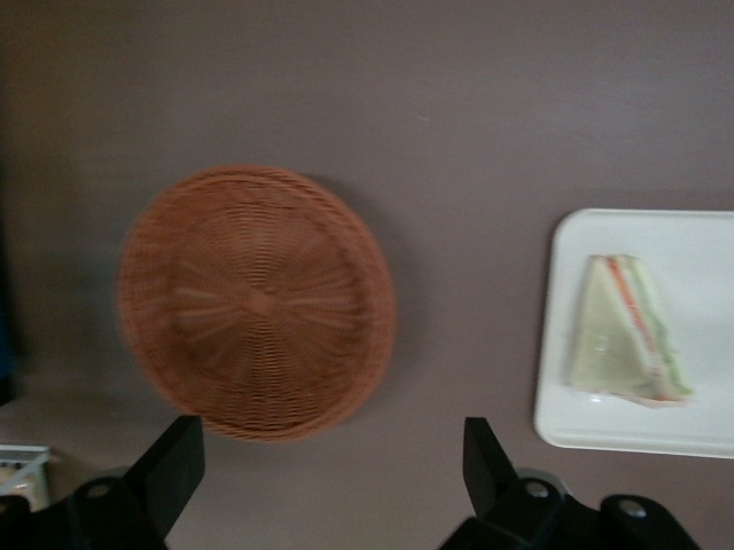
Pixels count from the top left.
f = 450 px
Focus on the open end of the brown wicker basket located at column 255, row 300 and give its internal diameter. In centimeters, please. 27.4 cm
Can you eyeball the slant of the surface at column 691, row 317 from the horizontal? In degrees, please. 0°
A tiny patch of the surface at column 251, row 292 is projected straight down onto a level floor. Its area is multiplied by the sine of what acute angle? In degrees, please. 87°
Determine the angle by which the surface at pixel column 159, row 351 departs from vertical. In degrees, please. 35°
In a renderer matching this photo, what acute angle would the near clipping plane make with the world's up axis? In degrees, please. 76°
